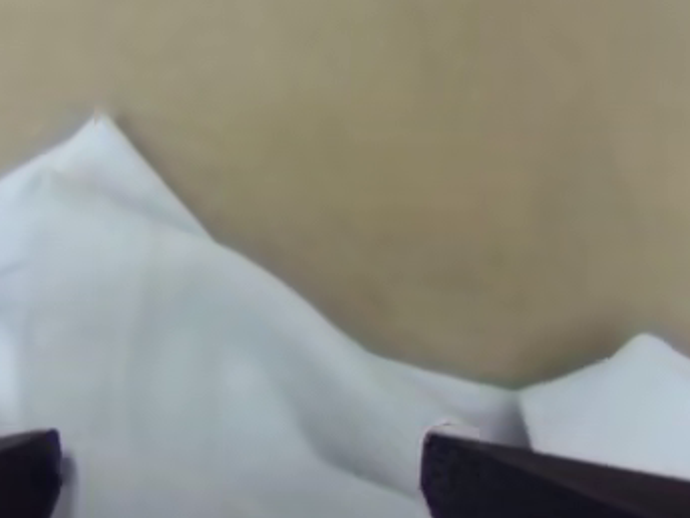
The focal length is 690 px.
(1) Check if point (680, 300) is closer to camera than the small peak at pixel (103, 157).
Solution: No
